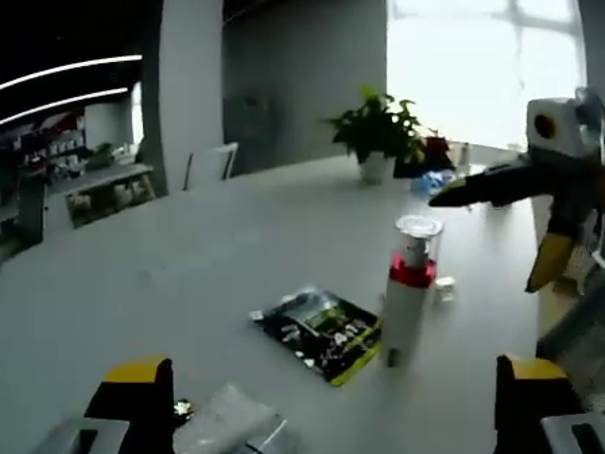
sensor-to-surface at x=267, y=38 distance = 8.6 feet
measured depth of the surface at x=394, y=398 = 0.8 feet
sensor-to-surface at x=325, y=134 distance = 8.5 feet
